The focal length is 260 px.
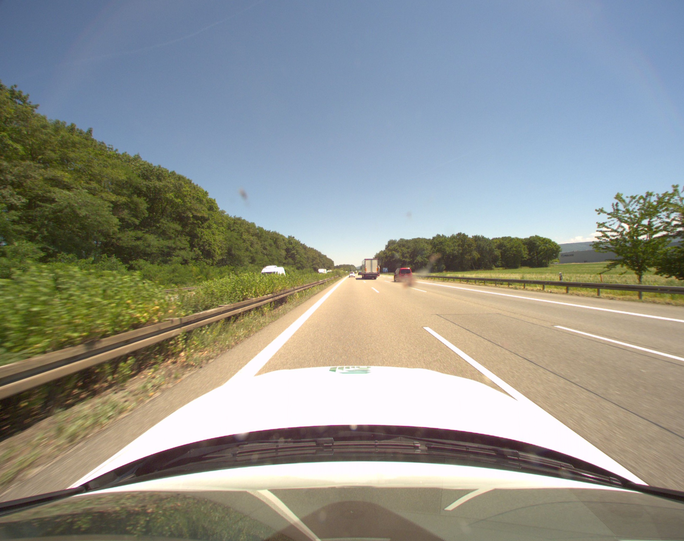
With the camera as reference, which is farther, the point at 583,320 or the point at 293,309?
the point at 293,309

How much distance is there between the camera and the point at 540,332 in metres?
6.01

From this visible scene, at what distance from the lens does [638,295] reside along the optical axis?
13.2 meters

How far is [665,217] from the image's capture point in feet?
50.7

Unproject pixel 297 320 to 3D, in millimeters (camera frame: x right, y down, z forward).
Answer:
(-1548, 1601, 8105)

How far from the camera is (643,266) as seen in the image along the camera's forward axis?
57.2ft

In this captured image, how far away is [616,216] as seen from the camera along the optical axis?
55.7 ft

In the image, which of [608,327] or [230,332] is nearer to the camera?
[230,332]

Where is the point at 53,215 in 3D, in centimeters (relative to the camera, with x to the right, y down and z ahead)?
(-2937, -526, 2561)

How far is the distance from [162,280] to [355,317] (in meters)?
35.7

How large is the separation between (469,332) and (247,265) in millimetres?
66401

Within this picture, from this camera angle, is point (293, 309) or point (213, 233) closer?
point (293, 309)

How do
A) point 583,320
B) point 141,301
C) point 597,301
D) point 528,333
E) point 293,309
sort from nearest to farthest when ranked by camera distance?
point 141,301 < point 528,333 < point 583,320 < point 293,309 < point 597,301

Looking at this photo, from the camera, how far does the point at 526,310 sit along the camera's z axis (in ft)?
30.6

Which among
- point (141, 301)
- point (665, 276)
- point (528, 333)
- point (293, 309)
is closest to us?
point (141, 301)

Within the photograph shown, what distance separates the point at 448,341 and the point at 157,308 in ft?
17.9

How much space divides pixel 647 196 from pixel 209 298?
82.6 feet

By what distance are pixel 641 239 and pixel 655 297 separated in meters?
6.47

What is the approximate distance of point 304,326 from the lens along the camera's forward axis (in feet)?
23.7

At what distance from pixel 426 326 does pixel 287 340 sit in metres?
3.72

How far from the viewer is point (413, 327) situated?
6906 millimetres

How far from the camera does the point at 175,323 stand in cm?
456

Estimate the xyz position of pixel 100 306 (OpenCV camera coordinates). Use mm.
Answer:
(-3094, 457, 3211)
